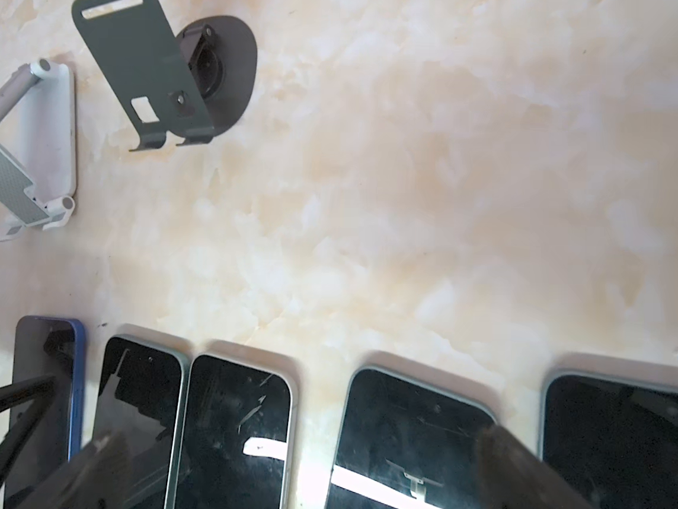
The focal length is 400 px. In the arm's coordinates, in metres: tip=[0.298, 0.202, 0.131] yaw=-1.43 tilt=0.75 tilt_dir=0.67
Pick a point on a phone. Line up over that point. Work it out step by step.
Phone: at (240, 398)
Going straight down, the gripper lands at: (393, 369)
Error right in the picture ~ -0.087 m
Error up in the picture ~ -0.021 m
Picture right, in the arm's axes = (cos(yaw), sin(yaw)) = (cos(-1.43), sin(-1.43)) = (0.140, -0.990)
Picture up, in the arm's axes = (-sin(yaw), cos(yaw)) = (0.990, 0.140)
Move = error right * picture right + error up * picture up = -0.087 * (0.140, -0.990) + (-0.021) * (0.990, 0.140) = (-0.033, 0.083) m
Goal = tip + move = (0.298, 0.202) + (-0.033, 0.083) = (0.265, 0.285) m
Distance to move = sqrt((-0.033)**2 + 0.083**2) = 0.089 m
Lined up to begin with (within 0.02 m)? 0.089 >= 0.02, so no
